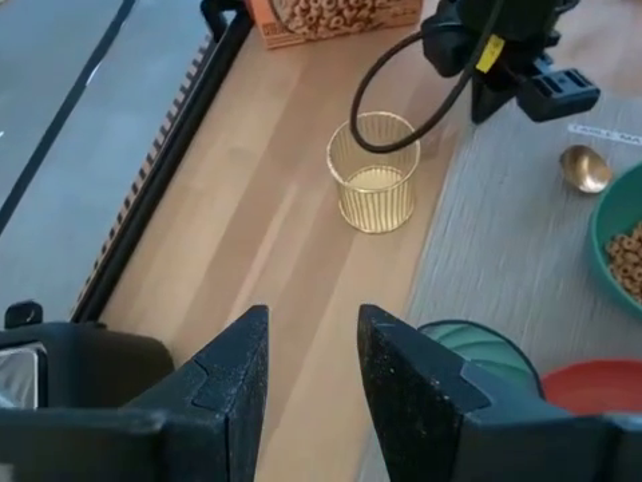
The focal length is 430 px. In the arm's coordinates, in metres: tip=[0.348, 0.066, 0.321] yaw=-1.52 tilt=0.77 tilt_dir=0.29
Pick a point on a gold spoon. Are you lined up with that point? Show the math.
Gold spoon: at (586, 172)
Going straight down, the gripper lands at: (365, 397)
Gap right in the image ≈ 0.229 m
Gap up in the image ≈ 0.201 m
Image right, in the arm's axes = (cos(yaw), sin(yaw)) = (cos(-1.52), sin(-1.52)) = (0.051, -0.999)
Image up, in the arm's axes = (-sin(yaw), cos(yaw)) = (0.999, 0.051)
Move = gap right × image right + gap up × image up = 0.229 × (0.051, -0.999) + 0.201 × (0.999, 0.051) = (0.212, -0.219) m
Goal = tip + move = (0.348, 0.066) + (0.212, -0.219) = (0.560, -0.153) m
Distance to move = √(0.212² + (-0.219)²) = 0.305 m
Lined up (within 0.02 m)? 0.305 ≥ 0.02, so no
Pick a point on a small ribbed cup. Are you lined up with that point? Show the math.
Small ribbed cup: at (372, 176)
Going straight down, the gripper lands at: (365, 397)
Gap right in the image ≈ 0.027 m
Gap up in the image ≈ 0.224 m
Image right, in the arm's axes = (cos(yaw), sin(yaw)) = (cos(-1.52), sin(-1.52)) = (0.051, -0.999)
Image up, in the arm's axes = (-sin(yaw), cos(yaw)) = (0.999, 0.051)
Move = gap right × image right + gap up × image up = 0.027 × (0.051, -0.999) + 0.224 × (0.999, 0.051) = (0.225, -0.016) m
Goal = tip + move = (0.348, 0.066) + (0.225, -0.016) = (0.573, 0.050) m
Distance to move = √(0.225² + (-0.016)²) = 0.226 m
Lined up (within 0.02 m)? 0.226 ≥ 0.02, so no
